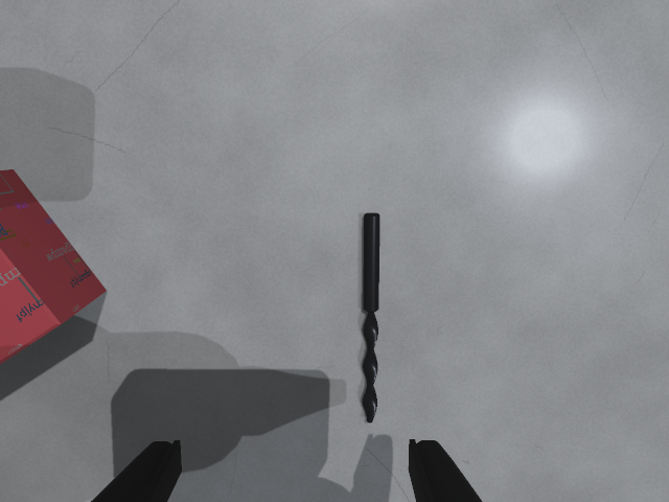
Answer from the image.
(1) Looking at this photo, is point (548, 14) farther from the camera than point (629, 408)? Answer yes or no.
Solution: no
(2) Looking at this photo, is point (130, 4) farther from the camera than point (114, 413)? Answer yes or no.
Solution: no
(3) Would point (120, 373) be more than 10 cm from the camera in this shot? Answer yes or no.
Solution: yes
